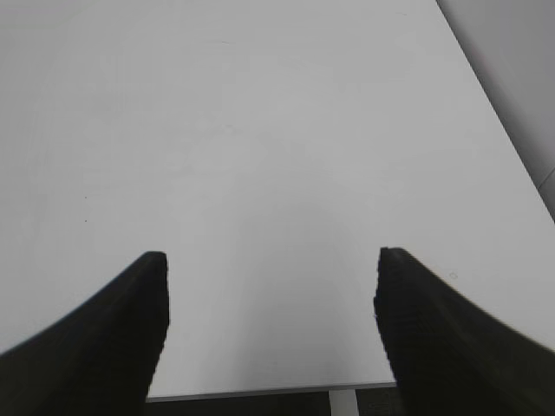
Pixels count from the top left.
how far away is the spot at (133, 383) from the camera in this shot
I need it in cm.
Depth: 9.4 centimetres.

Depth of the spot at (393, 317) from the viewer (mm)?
Approximately 108 millimetres.

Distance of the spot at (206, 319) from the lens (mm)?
I'd say 351 millimetres.

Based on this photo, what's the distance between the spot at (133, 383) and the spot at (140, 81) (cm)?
48.0 centimetres or so.

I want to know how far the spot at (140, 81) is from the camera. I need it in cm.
It's 51.9 centimetres away.

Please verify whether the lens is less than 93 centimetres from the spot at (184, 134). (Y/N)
Y

